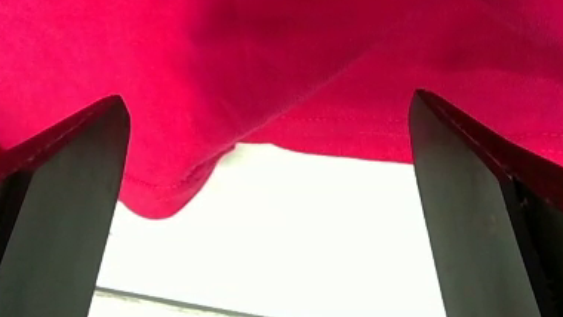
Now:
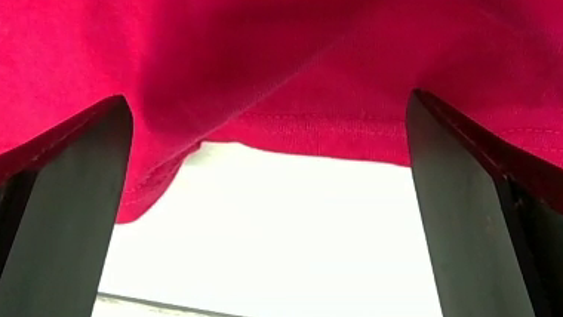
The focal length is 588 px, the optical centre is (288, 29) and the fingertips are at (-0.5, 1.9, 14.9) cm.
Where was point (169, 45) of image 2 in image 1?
[216, 51]
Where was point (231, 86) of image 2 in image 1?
[271, 89]
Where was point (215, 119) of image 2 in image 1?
[254, 121]
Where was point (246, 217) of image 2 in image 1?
[275, 216]
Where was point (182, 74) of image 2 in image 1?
[228, 78]
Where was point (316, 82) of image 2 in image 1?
[350, 87]
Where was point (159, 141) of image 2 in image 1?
[201, 141]
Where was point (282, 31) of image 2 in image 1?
[322, 38]
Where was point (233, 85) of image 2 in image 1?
[272, 88]
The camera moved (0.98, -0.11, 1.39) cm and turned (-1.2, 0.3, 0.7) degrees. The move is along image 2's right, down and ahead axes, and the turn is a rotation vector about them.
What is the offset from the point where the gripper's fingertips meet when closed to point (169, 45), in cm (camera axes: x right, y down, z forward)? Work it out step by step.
In image 1: (216, 51)
Lens distortion: small
Without the rotation = (216, 51) rotated by (1.2, -0.3, -0.7) degrees = (213, 40)
Parallax in x = 213 - 169 = 44 px
Pixels from centre = 213 - 288 = -75 px
Depth = (focal length · move right - pixels from centre · move ahead) / parallax = (588 · 0.98 - (-75) · 1.39) / 44 = (576.24 - (-104.25)) / 44 = 680.49 / 44 = 15.5 cm
Right of the camera = (x - centre x) · depth / focal length = (169 - 288) · 15.5 / 588 = -3.1 cm
Down from the camera = (y - centre y) · depth / focal length = (45 - 29) · 15.5 / 588 = 0.4 cm
Offset = (right, down, depth) - fingertips = (-3.1, 0.4, 15.5) - (-0.5, 1.9, 14.9) = (-2.6, -1.5, 0.6) cm
Is that point where the fingertips would close? no
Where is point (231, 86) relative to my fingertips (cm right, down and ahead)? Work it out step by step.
In image 1: (271, 89)
Lens distortion: small
Without the rotation = (271, 89) rotated by (1.2, -0.3, -0.7) degrees = (269, 77)
Parallax in x = 269 - 231 = 38 px
Pixels from centre = 269 - 288 = -19 px
Depth = (focal length · move right - pixels from centre · move ahead) / parallax = (588 · 0.98 - (-19) · 1.39) / 38 = (576.24 - (-26.41)) / 38 = 602.65 / 38 = 15.9 cm
Right of the camera = (x - centre x) · depth / focal length = (231 - 288) · 15.9 / 588 = -1.5 cm
Down from the camera = (y - centre y) · depth / focal length = (86 - 29) · 15.9 / 588 = 1.5 cm
Offset = (right, down, depth) - fingertips = (-1.5, 1.5, 15.9) - (-0.5, 1.9, 14.9) = (-1.0, -0.4, 1.0) cm
Is that point where the fingertips would close? maybe
